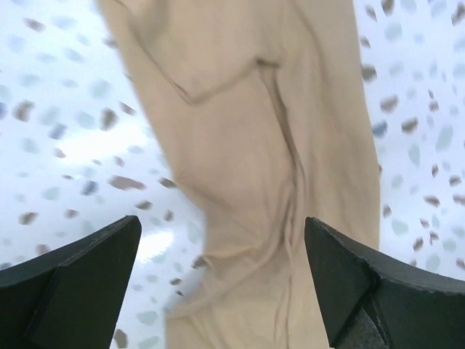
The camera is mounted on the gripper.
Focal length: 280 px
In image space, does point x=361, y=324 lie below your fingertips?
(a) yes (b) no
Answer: a
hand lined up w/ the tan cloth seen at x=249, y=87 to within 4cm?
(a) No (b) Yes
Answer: b
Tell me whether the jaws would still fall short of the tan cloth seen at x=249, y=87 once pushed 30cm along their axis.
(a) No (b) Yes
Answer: a
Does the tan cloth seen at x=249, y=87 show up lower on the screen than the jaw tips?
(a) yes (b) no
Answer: b
